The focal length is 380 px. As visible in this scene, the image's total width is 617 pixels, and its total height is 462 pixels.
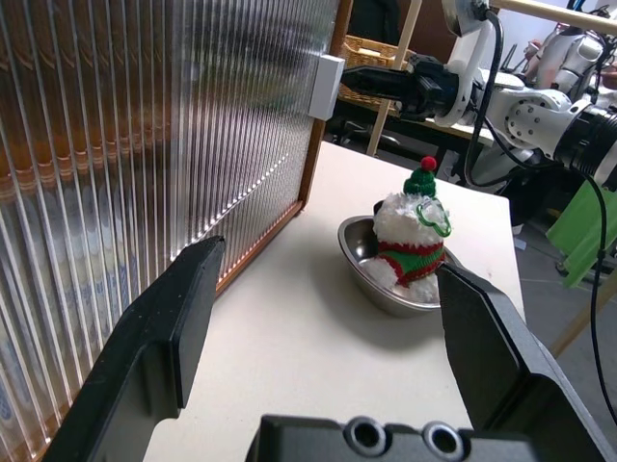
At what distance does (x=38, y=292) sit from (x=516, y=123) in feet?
1.379

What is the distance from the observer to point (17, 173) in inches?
4.82

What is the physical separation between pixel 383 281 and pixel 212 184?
0.189m

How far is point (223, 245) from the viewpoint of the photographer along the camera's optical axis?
4.15 inches

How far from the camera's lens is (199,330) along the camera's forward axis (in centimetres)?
8.3

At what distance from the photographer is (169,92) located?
0.176m

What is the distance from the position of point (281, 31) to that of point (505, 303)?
238 millimetres

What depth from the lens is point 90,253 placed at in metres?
0.166

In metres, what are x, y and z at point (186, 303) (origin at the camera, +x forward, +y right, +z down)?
(0.074, -0.024, 0.014)

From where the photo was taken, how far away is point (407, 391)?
0.974 ft

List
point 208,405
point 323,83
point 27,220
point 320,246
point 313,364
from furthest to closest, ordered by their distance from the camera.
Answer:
point 320,246, point 323,83, point 313,364, point 208,405, point 27,220

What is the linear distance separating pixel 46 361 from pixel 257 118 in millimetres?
193

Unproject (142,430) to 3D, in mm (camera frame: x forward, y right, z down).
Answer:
(68, -30, 36)

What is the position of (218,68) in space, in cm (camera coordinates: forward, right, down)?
(20.4, -4.9, -8.9)

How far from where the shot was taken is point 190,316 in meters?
0.075

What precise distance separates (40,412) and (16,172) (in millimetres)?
119

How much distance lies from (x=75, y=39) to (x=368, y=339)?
296 mm

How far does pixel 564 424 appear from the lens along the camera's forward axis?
0.064m

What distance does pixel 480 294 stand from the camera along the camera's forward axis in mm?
85

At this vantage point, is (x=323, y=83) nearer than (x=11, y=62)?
No

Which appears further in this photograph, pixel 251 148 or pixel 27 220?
pixel 251 148

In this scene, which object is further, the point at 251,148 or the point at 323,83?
the point at 323,83

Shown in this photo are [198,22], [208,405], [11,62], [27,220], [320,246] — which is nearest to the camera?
[11,62]
